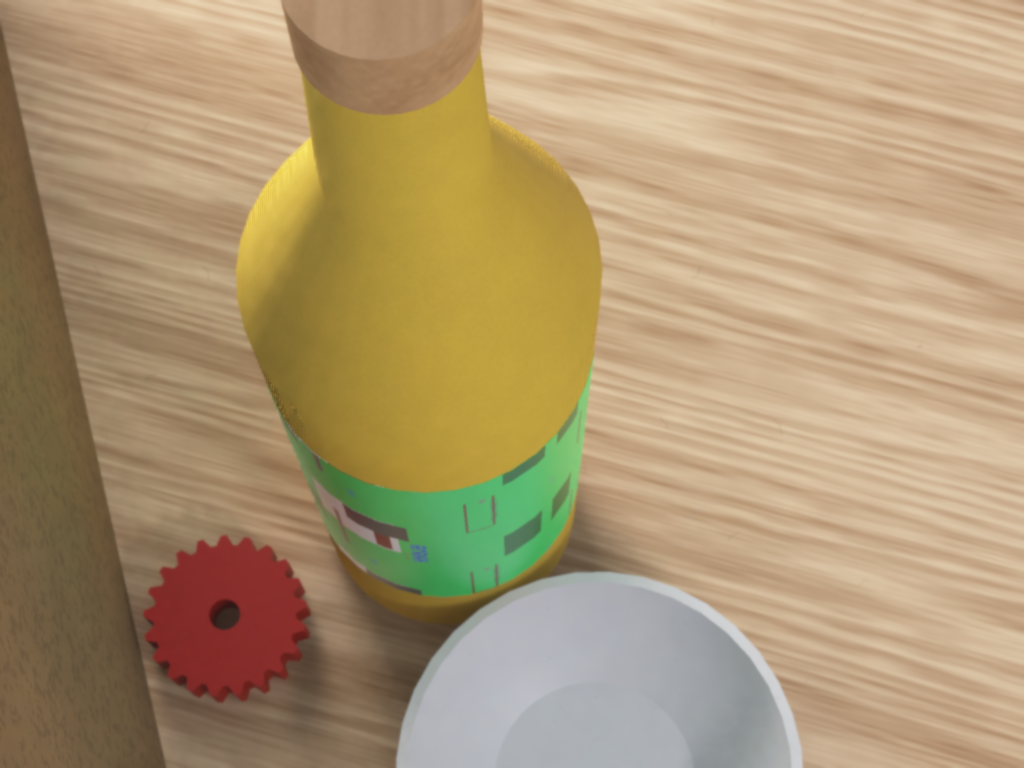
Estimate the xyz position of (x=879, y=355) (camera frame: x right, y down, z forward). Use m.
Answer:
(0.116, -0.009, 0.560)

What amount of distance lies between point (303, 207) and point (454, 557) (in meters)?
0.147

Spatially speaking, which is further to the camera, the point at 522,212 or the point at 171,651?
the point at 171,651

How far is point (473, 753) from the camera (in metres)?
0.512

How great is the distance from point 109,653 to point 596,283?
0.630 ft

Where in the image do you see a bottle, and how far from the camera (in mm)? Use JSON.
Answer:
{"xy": [423, 310], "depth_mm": 329}

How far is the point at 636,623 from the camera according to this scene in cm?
51.4

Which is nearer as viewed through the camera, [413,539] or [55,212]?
[413,539]

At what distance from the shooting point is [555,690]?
52.3 centimetres

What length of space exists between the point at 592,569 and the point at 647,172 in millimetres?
134

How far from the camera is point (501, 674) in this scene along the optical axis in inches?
20.29

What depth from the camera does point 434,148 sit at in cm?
28.7

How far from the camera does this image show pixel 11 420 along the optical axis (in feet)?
1.413

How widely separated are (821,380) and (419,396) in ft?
0.790

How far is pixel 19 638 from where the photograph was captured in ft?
1.230

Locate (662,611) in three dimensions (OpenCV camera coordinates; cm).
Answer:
(4.3, 6.5, 50.8)

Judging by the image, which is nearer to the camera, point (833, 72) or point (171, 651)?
point (171, 651)

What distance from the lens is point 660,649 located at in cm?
51.6
